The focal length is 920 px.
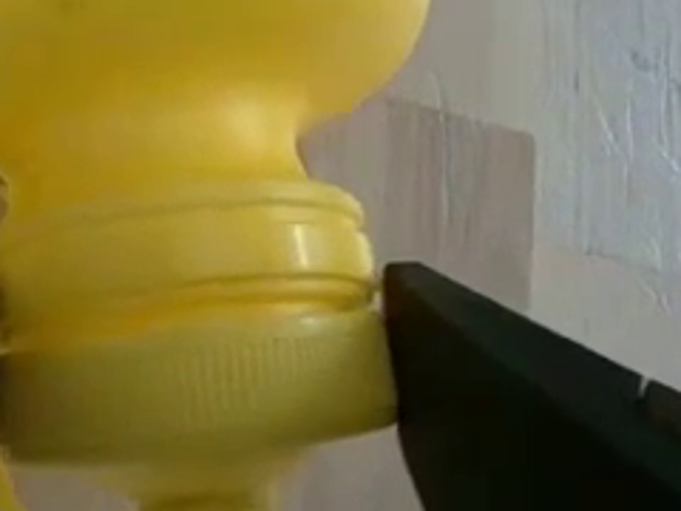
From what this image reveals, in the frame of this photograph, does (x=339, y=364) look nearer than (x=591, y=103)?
Yes

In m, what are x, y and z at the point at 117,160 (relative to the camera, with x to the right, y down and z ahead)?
(-0.023, -0.010, 0.095)

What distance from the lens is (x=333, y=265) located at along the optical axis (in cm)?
9.8

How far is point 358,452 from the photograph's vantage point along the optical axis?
0.15m

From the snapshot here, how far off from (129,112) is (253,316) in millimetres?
25

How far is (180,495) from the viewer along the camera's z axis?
3.85 inches

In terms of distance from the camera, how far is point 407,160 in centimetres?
17.1

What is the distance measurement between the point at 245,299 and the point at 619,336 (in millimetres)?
104

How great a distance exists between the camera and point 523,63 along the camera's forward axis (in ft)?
0.61

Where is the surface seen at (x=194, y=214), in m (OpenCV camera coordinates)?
(-0.014, -0.004, 0.091)

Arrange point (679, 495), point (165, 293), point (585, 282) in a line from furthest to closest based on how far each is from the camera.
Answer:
point (585, 282)
point (165, 293)
point (679, 495)

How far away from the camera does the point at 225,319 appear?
0.298ft

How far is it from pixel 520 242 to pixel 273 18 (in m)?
0.09

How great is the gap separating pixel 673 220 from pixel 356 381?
11.2 centimetres

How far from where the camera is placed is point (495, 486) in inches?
3.46

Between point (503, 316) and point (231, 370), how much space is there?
0.088ft

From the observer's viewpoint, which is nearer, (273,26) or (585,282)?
(273,26)

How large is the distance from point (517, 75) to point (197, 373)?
116 millimetres

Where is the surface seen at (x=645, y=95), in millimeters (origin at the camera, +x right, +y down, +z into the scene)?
(58, -32, 196)

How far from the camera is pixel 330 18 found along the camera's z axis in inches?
4.03

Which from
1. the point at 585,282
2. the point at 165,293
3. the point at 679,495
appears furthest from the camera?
the point at 585,282

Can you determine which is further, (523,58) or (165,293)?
(523,58)

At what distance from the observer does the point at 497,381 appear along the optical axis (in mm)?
85
